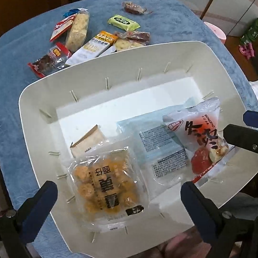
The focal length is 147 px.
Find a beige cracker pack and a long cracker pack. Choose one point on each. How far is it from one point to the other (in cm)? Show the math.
Beige cracker pack: at (87, 141), depth ≈ 22.0 cm
Long cracker pack: at (78, 31), depth ≈ 20.9 cm
Gap in the image plane ≈ 20.4 cm
Depth gap = 22.0 - 20.9 = 1.1 cm
Total distance = sqrt(gap in the image plane^2 + depth gap^2) = sqrt(20.4^2 + 1.1^2) = 20.4 cm
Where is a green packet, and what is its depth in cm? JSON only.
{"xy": [123, 23], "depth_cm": 26.4}
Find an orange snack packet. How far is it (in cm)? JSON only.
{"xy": [106, 189], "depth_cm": 17.5}
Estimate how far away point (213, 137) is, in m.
0.15
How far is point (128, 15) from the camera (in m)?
0.29
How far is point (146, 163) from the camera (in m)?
0.20
